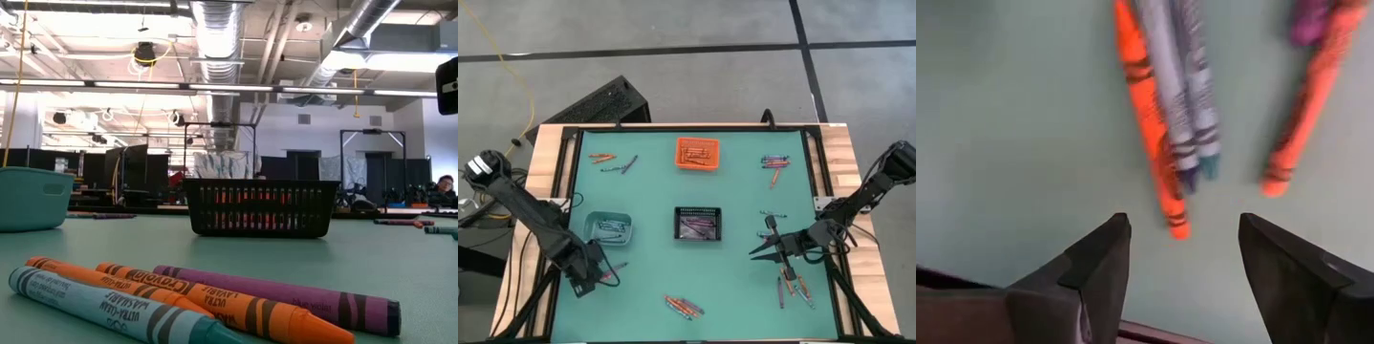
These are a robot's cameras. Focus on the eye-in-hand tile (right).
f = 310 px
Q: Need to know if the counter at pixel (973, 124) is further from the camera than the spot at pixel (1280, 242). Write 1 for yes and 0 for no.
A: 1
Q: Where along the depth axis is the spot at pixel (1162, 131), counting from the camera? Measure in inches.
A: Around 4.6 inches.
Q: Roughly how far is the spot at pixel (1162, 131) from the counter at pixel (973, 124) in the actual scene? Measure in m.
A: Just about 0.067 meters.
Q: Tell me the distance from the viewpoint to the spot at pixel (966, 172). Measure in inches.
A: The depth is 4.8 inches.
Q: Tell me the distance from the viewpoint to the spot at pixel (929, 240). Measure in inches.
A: 5.4 inches from the camera.
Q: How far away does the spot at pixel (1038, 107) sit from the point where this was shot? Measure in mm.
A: About 110 millimeters from the camera.
